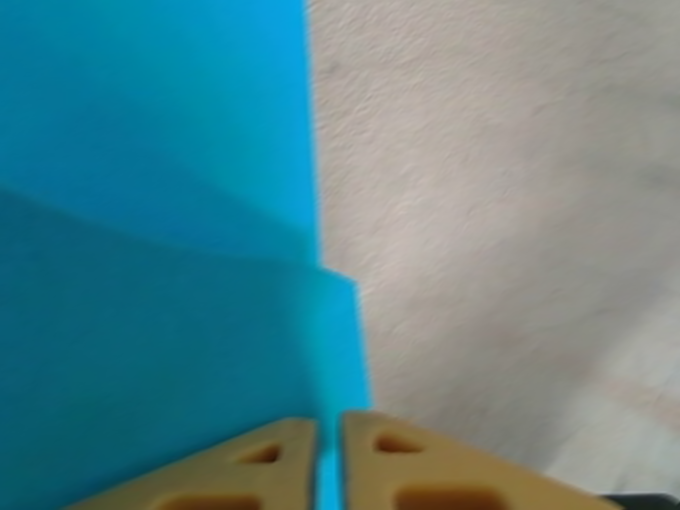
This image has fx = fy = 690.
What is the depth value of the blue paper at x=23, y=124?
About 58 millimeters.

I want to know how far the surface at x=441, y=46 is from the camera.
It's 113 millimeters away.

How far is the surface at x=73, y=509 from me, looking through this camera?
Depth: 69 millimeters.

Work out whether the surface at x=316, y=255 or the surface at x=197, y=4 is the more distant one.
The surface at x=316, y=255 is the farther one.

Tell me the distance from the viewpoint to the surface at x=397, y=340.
Somewhere near 130 millimeters.

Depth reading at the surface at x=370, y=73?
Roughly 101 millimeters.

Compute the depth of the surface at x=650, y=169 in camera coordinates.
The depth is 226 millimeters.

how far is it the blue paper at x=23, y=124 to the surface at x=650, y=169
Looks like 212 millimeters.

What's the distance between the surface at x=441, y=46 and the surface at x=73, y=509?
It comes to 86 millimeters.

